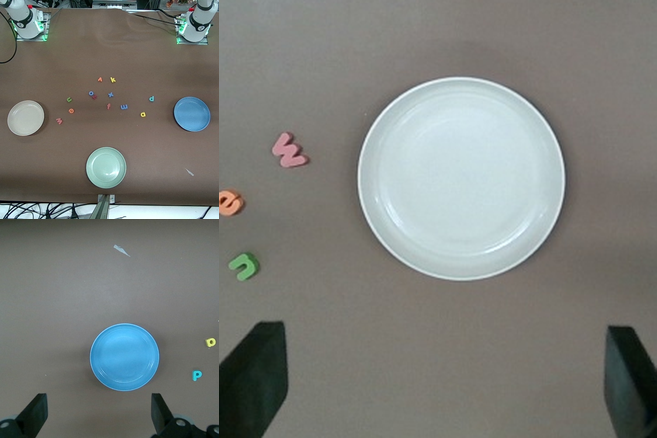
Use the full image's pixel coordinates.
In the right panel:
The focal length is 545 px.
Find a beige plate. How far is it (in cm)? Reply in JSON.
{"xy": [462, 177], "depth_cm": 53.8}
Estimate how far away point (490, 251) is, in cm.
54.4
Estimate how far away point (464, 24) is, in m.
0.524
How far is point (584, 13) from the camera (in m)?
0.520
